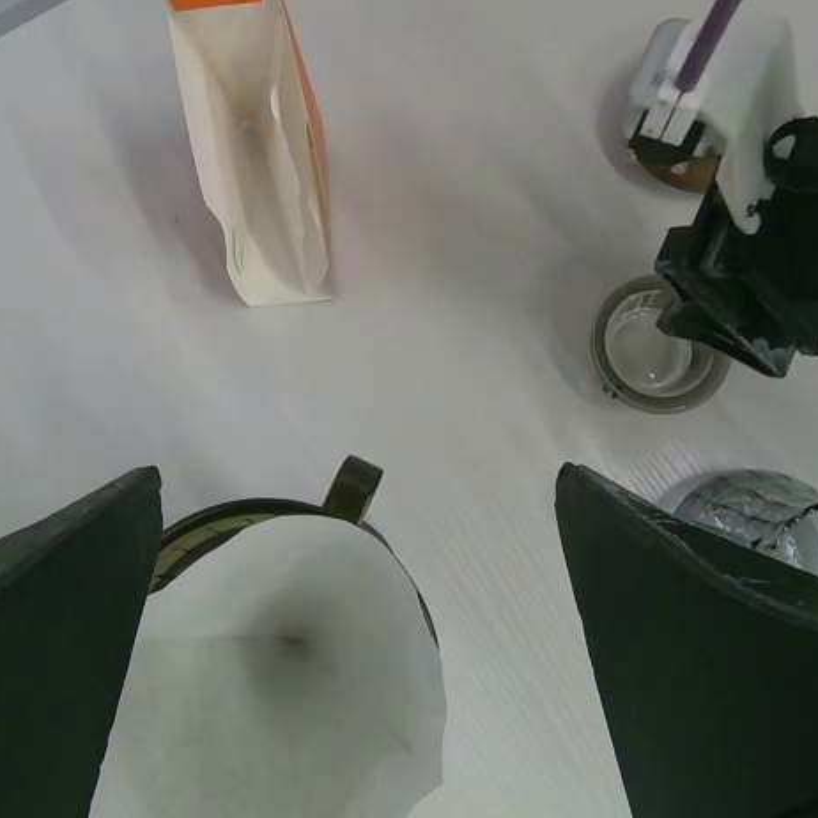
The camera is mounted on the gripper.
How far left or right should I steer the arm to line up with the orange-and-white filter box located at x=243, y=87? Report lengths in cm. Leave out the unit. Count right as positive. -6.6
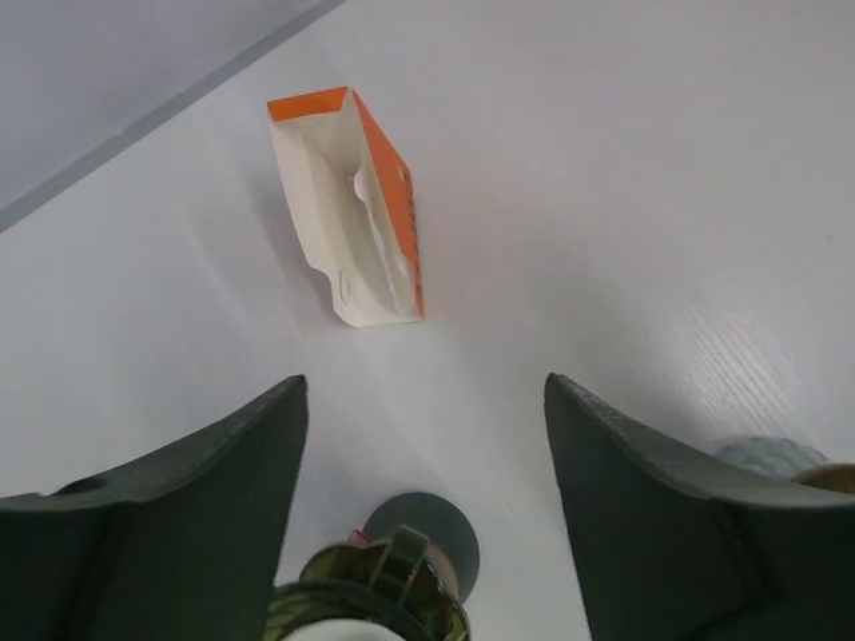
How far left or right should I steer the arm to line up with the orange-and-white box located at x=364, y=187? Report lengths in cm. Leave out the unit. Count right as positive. -3.8
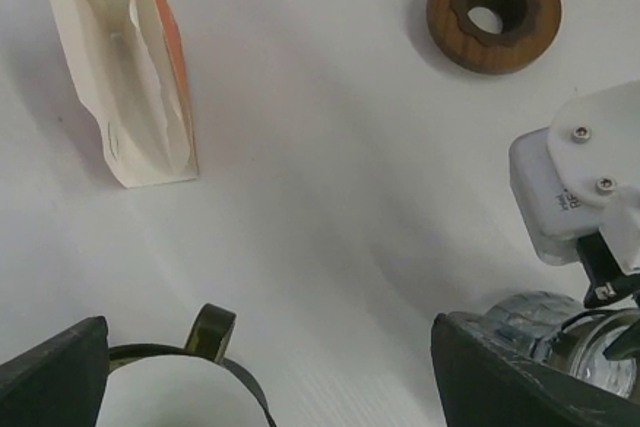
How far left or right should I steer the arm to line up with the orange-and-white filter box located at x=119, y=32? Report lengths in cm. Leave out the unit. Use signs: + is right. -11.6
